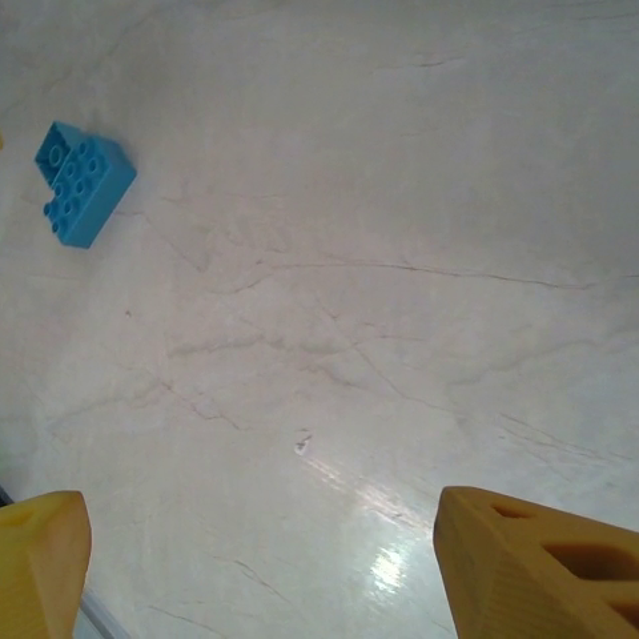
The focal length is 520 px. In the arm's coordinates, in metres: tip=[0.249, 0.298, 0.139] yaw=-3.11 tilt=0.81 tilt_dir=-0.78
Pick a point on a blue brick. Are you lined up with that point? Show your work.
Blue brick: at (96, 173)
Going straight down, the gripper lands at: (461, 438)
Gap right in the image ≈ -0.188 m
Gap up in the image ≈ 0.140 m
Image right, in the arm's axes = (cos(yaw), sin(yaw)) = (cos(-3.11), sin(-3.11)) = (-1.000, -0.032)
Image up, in the arm's axes = (-sin(yaw), cos(yaw)) = (0.032, -1.000)
Move = gap right × image right + gap up × image up = -0.188 × (-1.000, -0.032) + 0.140 × (0.032, -1.000) = (0.192, -0.134) m
New position = tip + move = (0.249, 0.298) + (0.192, -0.134) = (0.441, 0.164) m
Length of the move = √(0.192² + (-0.134)²) = 0.234 m
Lined up (within 0.02 m)? 0.234 ≥ 0.02, so no
